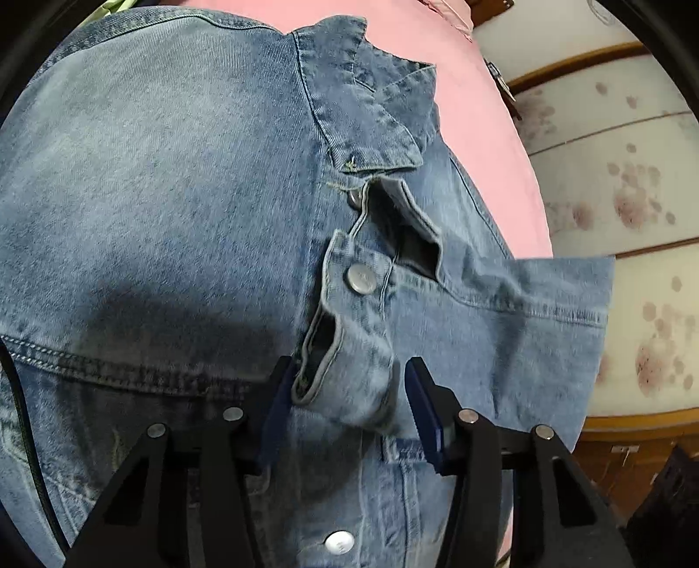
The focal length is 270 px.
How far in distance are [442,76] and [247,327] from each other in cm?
52.6

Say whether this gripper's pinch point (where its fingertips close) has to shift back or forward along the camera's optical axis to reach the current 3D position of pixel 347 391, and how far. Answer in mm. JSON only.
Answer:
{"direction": "back", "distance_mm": 25}

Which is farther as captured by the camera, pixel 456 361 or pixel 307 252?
pixel 456 361

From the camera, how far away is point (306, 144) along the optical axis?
15.1 centimetres

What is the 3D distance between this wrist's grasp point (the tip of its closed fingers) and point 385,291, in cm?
4.4

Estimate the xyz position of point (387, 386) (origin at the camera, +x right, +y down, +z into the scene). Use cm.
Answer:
(1.8, 4.2, 12.2)

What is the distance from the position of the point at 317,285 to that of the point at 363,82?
188mm

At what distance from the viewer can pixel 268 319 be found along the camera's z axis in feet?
0.37

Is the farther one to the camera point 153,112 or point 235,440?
point 153,112

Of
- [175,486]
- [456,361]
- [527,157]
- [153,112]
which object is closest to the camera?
[175,486]

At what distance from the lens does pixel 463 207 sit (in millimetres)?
245

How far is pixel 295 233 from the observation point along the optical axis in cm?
13.1

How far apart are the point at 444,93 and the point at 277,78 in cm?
32.9

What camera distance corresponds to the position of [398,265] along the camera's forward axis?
0.15m

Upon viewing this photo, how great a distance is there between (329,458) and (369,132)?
0.701ft

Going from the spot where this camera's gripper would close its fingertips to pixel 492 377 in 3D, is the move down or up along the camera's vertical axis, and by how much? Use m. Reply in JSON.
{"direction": "down", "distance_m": 0.033}

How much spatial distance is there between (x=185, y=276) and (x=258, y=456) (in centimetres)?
8.2

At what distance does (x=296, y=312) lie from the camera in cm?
12.1

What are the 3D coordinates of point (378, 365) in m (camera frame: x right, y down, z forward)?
(0.013, 0.030, 0.117)

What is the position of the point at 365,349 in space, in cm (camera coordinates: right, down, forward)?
(0.7, 2.2, 11.0)

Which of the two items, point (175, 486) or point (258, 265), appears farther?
point (258, 265)

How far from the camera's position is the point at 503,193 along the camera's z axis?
1.210ft

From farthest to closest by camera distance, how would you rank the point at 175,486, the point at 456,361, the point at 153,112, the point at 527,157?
the point at 527,157 → the point at 456,361 → the point at 153,112 → the point at 175,486

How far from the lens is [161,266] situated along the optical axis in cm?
9.7

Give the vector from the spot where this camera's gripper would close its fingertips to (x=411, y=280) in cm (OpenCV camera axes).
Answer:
(3.7, -4.5, 2.6)

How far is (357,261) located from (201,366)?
8.9 centimetres

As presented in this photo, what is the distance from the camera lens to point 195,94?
0.11 m
